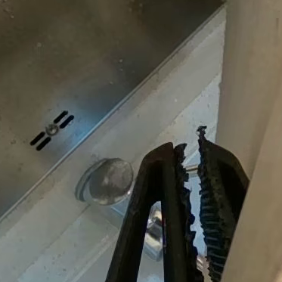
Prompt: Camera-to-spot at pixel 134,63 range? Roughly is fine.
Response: Roughly 52 cm.

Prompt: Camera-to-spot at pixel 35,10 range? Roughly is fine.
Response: Roughly 55 cm.

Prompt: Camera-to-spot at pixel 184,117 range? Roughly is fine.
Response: Roughly 59 cm.

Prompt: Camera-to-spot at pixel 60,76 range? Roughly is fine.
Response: Roughly 52 cm.

